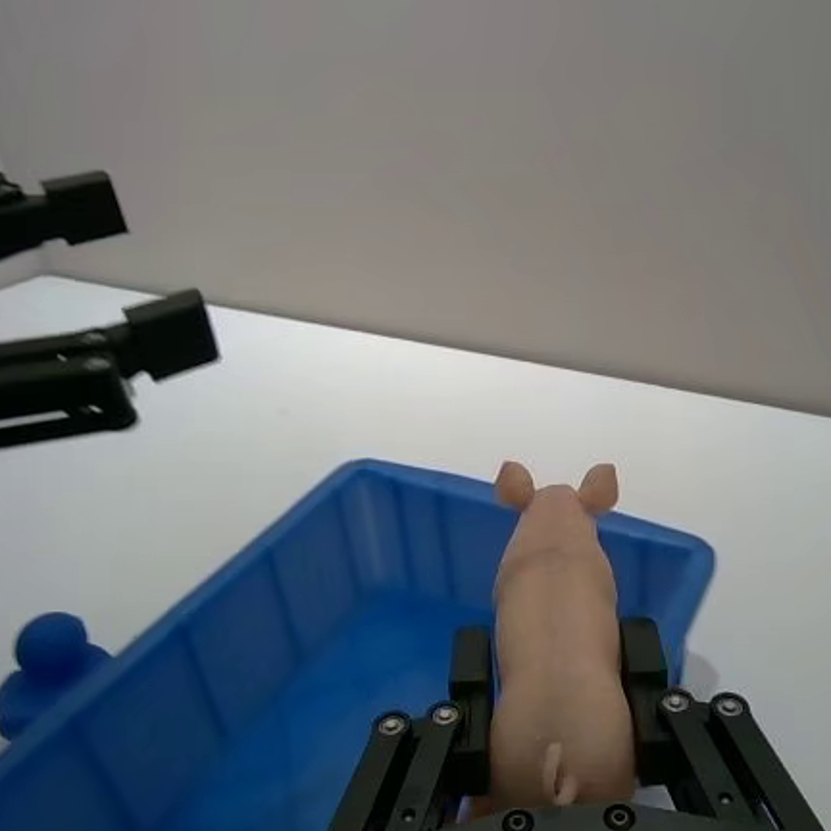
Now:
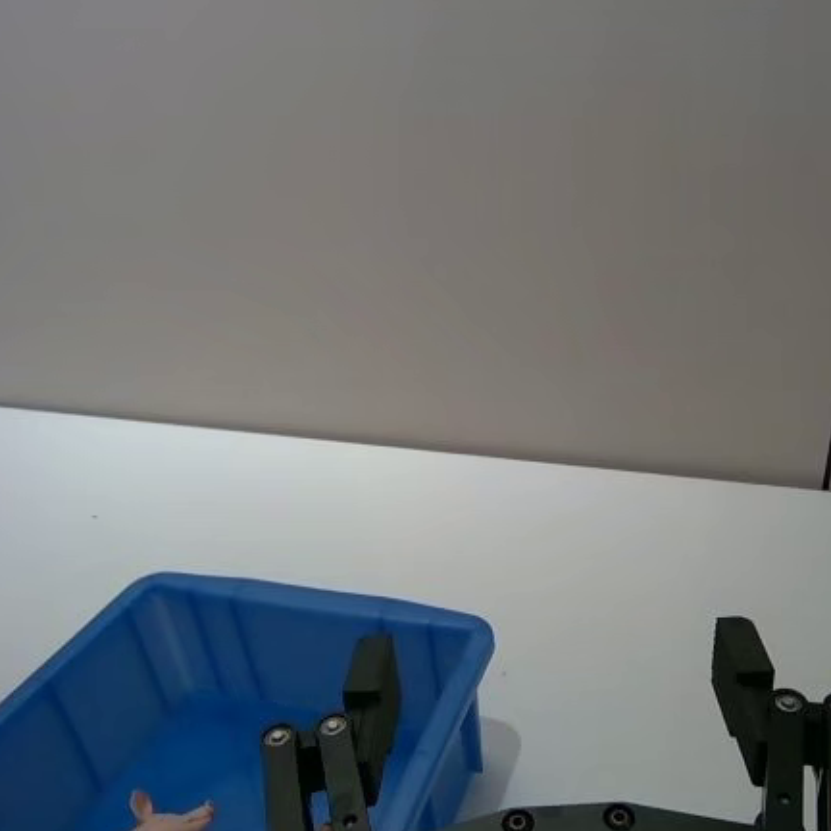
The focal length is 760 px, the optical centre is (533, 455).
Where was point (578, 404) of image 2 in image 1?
[779, 340]
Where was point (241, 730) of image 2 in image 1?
[431, 624]
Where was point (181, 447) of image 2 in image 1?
[365, 352]
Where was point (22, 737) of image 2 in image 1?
[243, 596]
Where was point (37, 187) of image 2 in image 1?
[254, 84]
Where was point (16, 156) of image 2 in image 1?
[238, 52]
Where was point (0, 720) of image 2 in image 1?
[227, 576]
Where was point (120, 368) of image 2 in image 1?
[311, 271]
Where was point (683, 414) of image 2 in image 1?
out of view
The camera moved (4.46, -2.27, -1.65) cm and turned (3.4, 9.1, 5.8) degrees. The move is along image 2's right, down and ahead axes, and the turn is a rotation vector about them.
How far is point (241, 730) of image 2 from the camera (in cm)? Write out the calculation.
Match in image 1: (431, 624)
Lens distortion: small
With the camera's turn undone = (431, 624) rotated by (-3.4, -9.1, -5.8) degrees = (323, 695)
Disparity in x = 323 - 241 = 82 px
Pixels from centre = 323 - 533 = -210 px
Depth = (focal length · move right - pixels from centre · move ahead) / disparity = (760 · 4.46 - (-210) · (-1.65)) / 82 = (3389.6 - 346.5) / 82 = 3043.1 / 82 = 37.1 cm
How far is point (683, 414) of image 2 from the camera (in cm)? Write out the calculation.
Match in image 1: out of view, so can't triangulate
Depth by eye ≈ 54.5 cm
